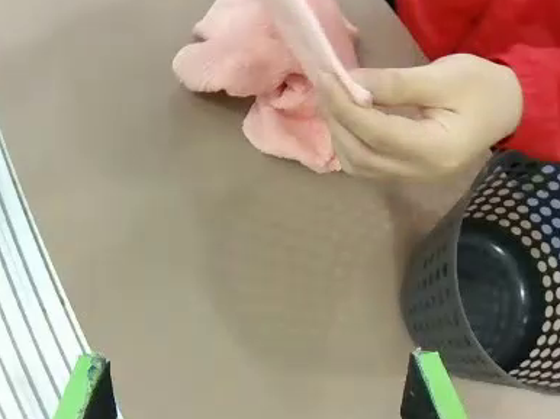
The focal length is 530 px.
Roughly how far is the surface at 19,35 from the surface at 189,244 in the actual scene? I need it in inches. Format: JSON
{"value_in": 15.8}
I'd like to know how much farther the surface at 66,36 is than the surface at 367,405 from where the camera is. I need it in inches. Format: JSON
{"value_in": 3.7}
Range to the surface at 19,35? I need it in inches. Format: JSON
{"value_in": 26.2}
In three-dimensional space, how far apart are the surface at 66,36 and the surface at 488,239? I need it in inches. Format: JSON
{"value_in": 25.2}
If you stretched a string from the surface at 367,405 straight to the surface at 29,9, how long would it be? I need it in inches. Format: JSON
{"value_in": 28.2}
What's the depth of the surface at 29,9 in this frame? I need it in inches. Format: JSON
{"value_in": 26.8}
